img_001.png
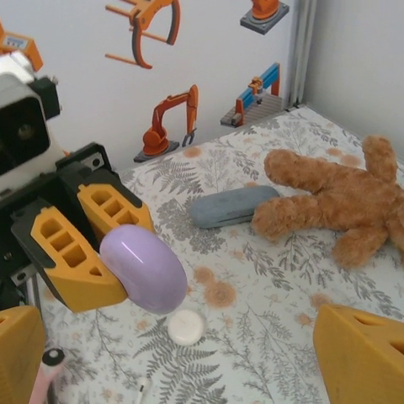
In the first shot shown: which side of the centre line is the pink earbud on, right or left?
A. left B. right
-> A
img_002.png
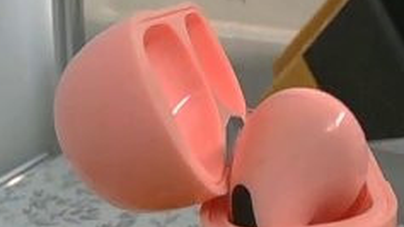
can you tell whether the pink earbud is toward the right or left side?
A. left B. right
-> B
